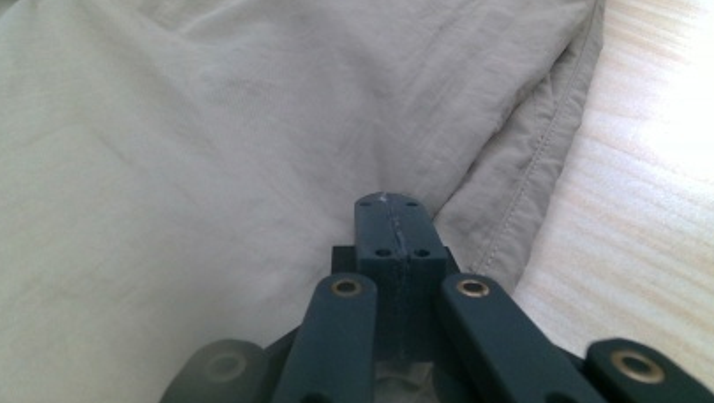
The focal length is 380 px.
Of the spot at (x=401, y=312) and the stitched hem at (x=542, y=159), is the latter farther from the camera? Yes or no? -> Yes
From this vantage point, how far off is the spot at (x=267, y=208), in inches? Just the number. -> 4.0
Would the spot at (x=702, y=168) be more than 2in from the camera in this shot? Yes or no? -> Yes
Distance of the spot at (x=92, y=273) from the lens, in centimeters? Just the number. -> 9.3
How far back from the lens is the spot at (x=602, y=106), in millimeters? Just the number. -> 142
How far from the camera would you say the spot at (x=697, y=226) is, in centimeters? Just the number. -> 11.8
